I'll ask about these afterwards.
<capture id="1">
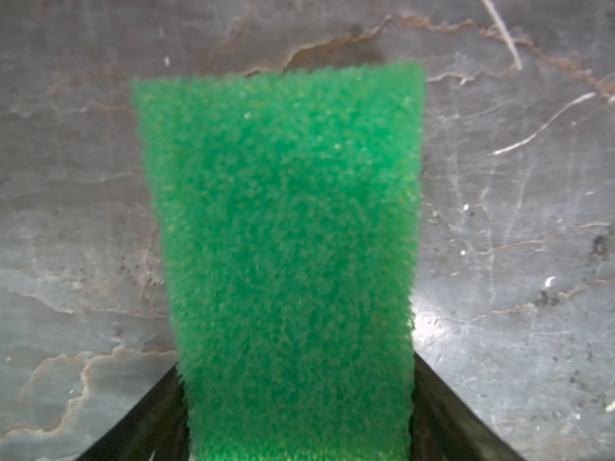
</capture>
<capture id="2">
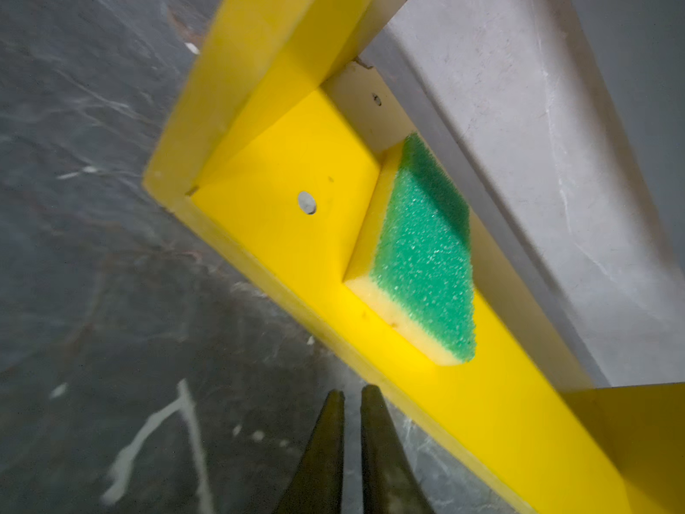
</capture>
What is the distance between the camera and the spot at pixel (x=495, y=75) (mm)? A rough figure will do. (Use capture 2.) around 333mm
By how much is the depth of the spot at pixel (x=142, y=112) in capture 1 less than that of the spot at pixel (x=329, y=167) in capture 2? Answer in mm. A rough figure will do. 66mm
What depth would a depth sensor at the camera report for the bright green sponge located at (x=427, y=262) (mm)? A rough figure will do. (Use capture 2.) around 136mm
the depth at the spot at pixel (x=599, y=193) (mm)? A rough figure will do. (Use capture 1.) around 87mm
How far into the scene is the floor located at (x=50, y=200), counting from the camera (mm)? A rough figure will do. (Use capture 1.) around 82mm
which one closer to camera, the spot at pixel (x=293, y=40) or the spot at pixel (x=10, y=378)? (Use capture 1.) the spot at pixel (x=293, y=40)
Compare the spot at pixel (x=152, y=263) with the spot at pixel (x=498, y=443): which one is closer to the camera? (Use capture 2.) the spot at pixel (x=152, y=263)
